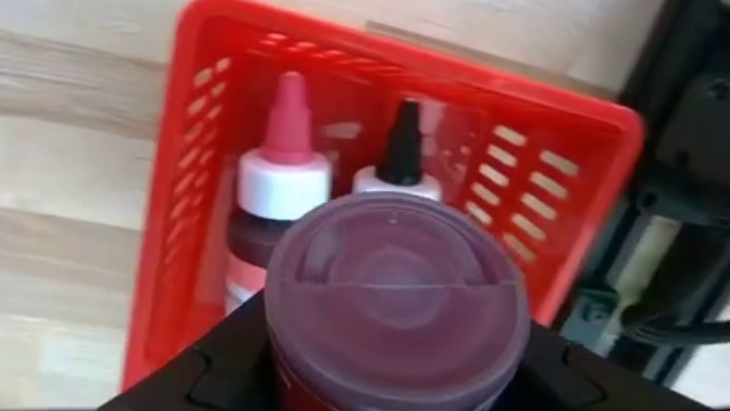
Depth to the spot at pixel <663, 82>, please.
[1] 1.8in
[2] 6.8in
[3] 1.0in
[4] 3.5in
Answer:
[2] 6.8in
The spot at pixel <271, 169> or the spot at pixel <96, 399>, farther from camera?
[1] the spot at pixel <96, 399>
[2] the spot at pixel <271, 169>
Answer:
[1] the spot at pixel <96, 399>
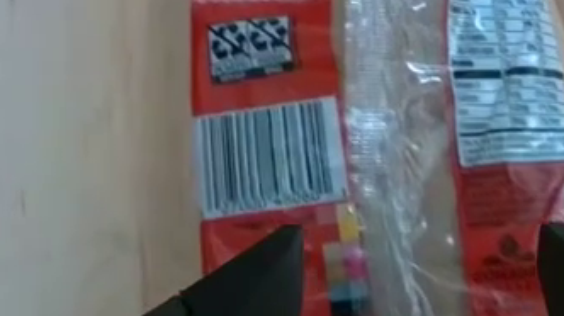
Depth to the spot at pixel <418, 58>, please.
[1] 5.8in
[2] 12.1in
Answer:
[1] 5.8in
